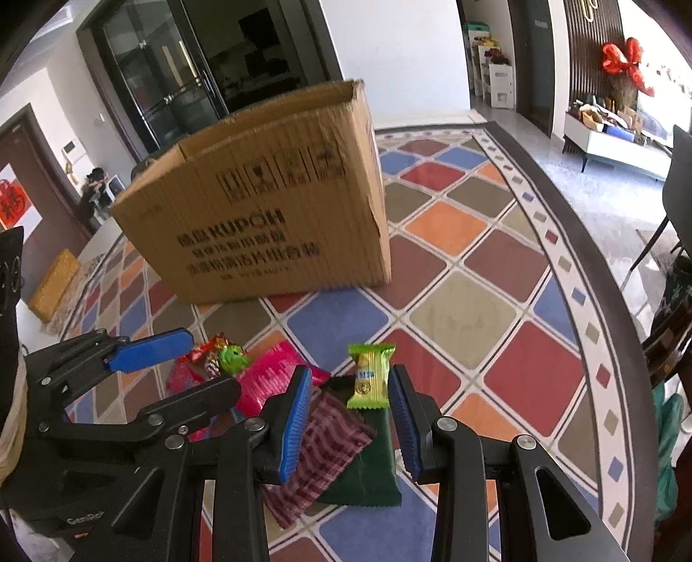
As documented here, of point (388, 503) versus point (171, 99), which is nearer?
point (388, 503)

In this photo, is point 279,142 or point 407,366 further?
point 407,366

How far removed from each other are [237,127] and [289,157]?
0.173 metres

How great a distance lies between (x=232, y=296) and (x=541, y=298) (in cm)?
28.4

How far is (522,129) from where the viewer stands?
2004mm

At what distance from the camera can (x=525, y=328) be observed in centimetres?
17.5

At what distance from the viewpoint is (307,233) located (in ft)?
0.623

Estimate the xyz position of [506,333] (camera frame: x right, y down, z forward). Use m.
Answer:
(0.120, 0.038, 0.178)

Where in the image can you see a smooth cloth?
(666, 455)

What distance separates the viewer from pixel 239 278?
233 mm

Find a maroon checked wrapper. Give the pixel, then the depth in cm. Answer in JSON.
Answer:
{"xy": [319, 446], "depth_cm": 14.5}

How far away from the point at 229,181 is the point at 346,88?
0.160 m

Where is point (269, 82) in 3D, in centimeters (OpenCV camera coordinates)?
(-91.3, -240.2, 257.7)

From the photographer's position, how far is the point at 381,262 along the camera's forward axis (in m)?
0.209

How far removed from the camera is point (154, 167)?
9.08 inches

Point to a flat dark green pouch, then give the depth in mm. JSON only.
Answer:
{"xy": [368, 472], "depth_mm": 134}

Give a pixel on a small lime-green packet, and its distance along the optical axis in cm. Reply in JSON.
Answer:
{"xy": [370, 374], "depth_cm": 15.9}

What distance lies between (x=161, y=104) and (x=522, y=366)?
211.6 centimetres

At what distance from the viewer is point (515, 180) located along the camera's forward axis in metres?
0.291

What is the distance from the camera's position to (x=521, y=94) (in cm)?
211.6

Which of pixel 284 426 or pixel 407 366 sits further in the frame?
pixel 407 366

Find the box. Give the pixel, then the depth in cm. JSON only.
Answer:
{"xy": [256, 215], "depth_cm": 17.9}
